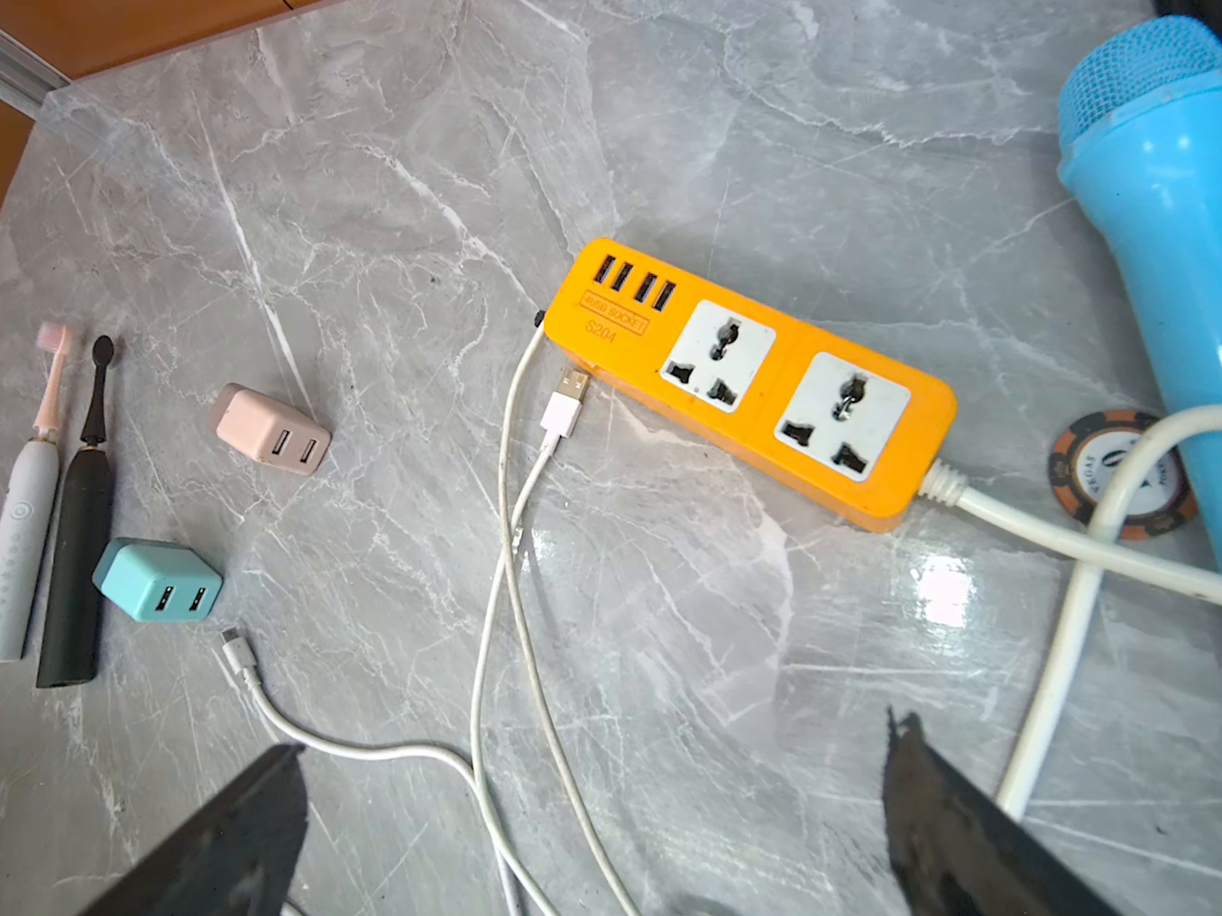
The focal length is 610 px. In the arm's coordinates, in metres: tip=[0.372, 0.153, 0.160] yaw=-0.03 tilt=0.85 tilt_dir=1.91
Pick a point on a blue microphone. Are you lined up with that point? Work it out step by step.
Blue microphone: at (1160, 103)
Spot straight below the gripper: (751, 701)
Offset right in the picture ≈ 0.139 m
Offset up in the picture ≈ 0.164 m
Picture right, in the arm's axes = (cos(yaw), sin(yaw)) = (cos(-0.03), sin(-0.03)) = (1.000, -0.030)
Picture up, in the arm's axes = (-sin(yaw), cos(yaw)) = (0.030, 1.000)
Move = offset right × picture right + offset up × picture up = 0.139 × (1.000, -0.030) + 0.164 × (0.030, 1.000) = (0.144, 0.160) m
New position = tip + move = (0.372, 0.153) + (0.144, 0.160) = (0.516, 0.313) m
Length of the move = √(0.144² + 0.160²) = 0.215 m
Lined up (within 0.02 m)? 0.215 ≥ 0.02, so no
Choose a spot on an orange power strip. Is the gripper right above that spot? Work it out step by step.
Orange power strip: at (829, 415)
Spot straight below the gripper: (751, 701)
Offset right in the picture ≈ 0.037 m
Offset up in the picture ≈ 0.089 m
Picture right, in the arm's axes = (cos(yaw), sin(yaw)) = (cos(-0.03), sin(-0.03)) = (1.000, -0.030)
Picture up, in the arm's axes = (-sin(yaw), cos(yaw)) = (0.030, 1.000)
Move = offset right × picture right + offset up × picture up = 0.037 × (1.000, -0.030) + 0.089 × (0.030, 1.000) = (0.040, 0.088) m
New position = tip + move = (0.372, 0.153) + (0.040, 0.088) = (0.412, 0.241) m
Length of the move = √(0.040² + 0.088²) = 0.097 m
Lined up (within 0.02 m)? 0.097 ≥ 0.02, so no
